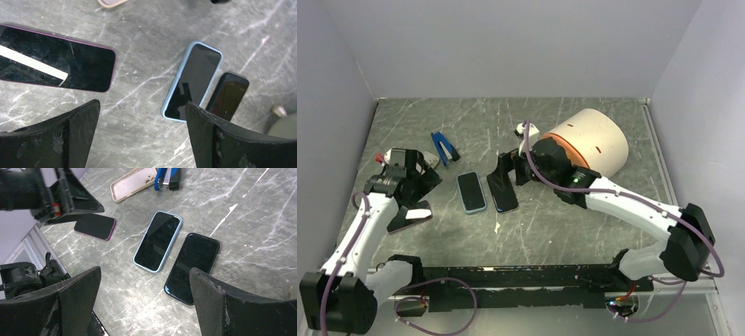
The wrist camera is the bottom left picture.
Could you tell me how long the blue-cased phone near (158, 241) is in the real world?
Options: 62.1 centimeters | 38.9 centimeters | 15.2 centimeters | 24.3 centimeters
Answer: 15.2 centimeters
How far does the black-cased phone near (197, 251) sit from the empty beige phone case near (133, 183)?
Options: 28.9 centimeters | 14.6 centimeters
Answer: 28.9 centimeters
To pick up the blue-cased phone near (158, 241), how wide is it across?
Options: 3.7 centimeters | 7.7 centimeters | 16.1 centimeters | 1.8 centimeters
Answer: 7.7 centimeters
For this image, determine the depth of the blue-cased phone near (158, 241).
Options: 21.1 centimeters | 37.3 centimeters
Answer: 37.3 centimeters
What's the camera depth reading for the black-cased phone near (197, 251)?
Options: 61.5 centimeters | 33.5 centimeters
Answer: 33.5 centimeters
